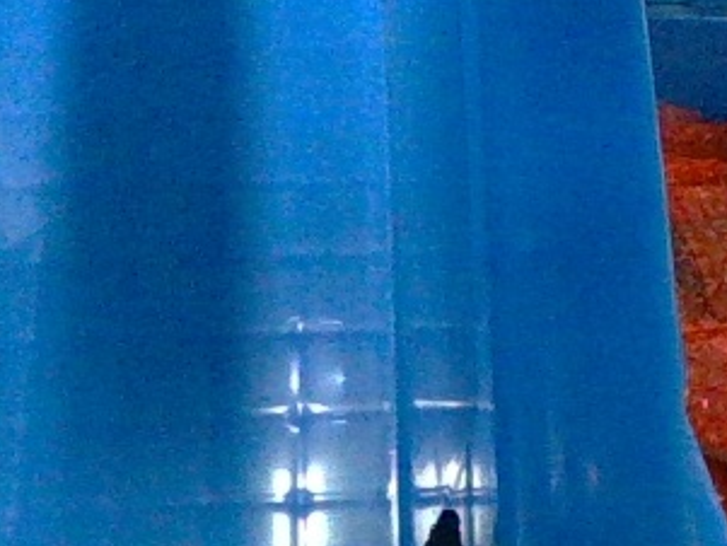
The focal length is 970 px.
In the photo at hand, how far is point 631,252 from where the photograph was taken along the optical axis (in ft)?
0.259

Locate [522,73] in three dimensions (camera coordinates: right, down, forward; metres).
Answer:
(0.014, -0.018, 0.085)

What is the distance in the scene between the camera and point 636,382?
2.98 inches

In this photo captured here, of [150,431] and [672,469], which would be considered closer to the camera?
[672,469]

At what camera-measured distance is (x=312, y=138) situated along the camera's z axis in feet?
0.888

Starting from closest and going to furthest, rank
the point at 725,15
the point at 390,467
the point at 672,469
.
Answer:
1. the point at 672,469
2. the point at 390,467
3. the point at 725,15

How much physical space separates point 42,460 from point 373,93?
129mm

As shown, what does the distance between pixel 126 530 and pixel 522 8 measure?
0.592 feet

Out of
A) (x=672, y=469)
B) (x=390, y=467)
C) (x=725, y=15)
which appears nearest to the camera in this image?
(x=672, y=469)

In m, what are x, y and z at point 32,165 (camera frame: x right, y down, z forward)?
(-0.086, -0.028, 0.267)

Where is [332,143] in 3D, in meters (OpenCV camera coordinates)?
(-0.008, -0.035, 0.270)

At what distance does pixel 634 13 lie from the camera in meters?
0.087

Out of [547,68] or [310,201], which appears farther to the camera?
[310,201]

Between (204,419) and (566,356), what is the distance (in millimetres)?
177

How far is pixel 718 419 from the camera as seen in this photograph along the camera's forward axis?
373mm

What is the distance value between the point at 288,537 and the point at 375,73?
5.11 inches

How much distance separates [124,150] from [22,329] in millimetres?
54

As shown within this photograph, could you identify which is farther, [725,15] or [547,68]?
[725,15]

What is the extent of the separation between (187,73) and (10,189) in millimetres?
56

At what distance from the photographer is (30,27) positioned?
0.923 feet

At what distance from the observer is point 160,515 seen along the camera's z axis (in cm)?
23.3

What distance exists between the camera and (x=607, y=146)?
82 millimetres

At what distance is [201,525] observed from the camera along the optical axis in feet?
0.761
